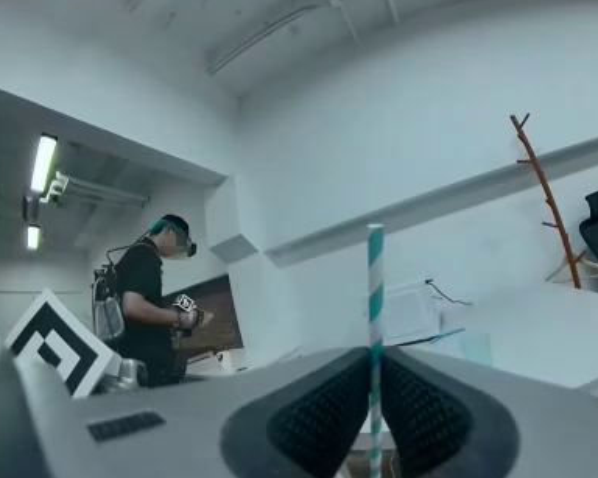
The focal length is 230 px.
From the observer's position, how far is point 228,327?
7.462 ft

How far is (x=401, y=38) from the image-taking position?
1.39 metres

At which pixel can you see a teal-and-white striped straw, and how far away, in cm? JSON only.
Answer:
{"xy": [374, 304], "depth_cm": 9.8}

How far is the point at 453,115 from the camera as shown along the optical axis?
1.15 meters

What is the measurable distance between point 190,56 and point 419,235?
2.44 m

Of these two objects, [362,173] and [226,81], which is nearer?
[362,173]

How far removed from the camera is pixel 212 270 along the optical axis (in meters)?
2.29

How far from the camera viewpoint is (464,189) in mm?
1205

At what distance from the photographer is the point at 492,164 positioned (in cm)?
101.0

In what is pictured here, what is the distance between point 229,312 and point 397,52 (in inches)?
105.46

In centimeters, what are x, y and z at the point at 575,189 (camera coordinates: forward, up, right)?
(77.3, 31.0, 163.9)

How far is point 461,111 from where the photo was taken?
1.12 m

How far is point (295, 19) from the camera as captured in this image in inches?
58.43

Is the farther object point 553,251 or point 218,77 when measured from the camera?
point 218,77

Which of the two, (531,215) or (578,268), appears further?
(531,215)

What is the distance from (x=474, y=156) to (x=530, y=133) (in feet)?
1.35

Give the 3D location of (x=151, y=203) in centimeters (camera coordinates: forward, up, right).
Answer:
(316.7, 46.4, -203.7)

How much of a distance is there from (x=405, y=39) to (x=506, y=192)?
143.7cm
